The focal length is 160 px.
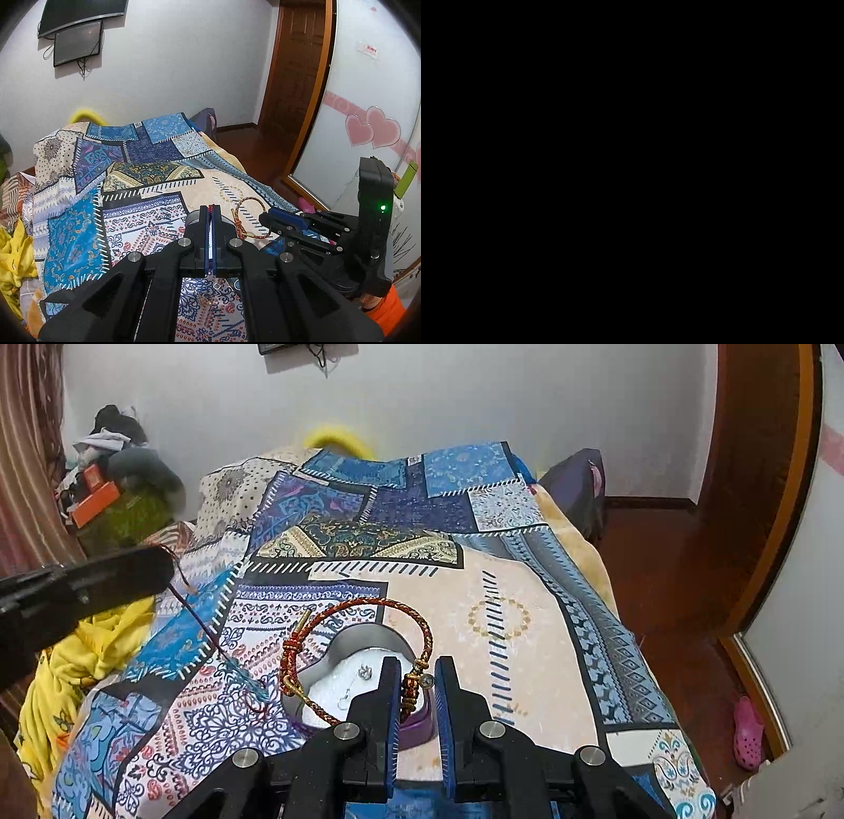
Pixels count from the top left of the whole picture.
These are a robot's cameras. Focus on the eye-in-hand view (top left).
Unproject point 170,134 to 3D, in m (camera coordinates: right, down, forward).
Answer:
(-0.178, -0.154, 0.686)

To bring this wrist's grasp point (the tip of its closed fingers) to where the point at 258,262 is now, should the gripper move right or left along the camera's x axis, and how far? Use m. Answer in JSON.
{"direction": "right", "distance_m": 0.022}

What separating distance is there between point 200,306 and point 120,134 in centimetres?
74.5

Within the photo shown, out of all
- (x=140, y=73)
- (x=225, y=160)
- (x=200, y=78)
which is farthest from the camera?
(x=200, y=78)

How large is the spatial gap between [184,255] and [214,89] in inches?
68.69

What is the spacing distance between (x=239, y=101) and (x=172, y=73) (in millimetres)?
938

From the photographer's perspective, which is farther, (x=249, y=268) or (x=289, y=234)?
(x=289, y=234)

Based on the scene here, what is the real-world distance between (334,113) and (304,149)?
1.255ft

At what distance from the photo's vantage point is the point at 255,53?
4.980 ft

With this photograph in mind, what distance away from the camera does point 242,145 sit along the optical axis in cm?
184.7

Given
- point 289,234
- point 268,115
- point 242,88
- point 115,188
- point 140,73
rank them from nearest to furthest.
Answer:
point 289,234 < point 115,188 < point 140,73 < point 242,88 < point 268,115

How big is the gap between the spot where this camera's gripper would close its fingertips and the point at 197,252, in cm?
5.6

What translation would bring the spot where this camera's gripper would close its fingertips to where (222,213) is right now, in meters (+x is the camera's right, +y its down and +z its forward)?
(0.023, 0.052, 0.184)

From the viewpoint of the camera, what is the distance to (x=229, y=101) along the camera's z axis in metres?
1.785

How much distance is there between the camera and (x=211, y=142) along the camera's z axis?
0.711m

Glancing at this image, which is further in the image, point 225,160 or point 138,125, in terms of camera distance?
point 138,125

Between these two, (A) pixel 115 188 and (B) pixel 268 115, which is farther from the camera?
(B) pixel 268 115

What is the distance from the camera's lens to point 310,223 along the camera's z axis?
0.160m

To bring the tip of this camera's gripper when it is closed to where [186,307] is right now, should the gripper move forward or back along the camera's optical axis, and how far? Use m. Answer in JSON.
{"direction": "forward", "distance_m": 0.031}

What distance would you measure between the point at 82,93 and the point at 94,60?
280 mm

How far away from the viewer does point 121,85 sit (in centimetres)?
103.6

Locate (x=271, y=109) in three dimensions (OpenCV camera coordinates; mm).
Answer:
(779, -767, 1886)

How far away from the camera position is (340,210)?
2.175 feet

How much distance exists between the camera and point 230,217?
0.306 metres

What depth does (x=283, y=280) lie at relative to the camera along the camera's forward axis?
0.167 ft

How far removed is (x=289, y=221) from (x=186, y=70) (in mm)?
1501

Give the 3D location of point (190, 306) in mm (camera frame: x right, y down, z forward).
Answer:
(-29, 191, 164)
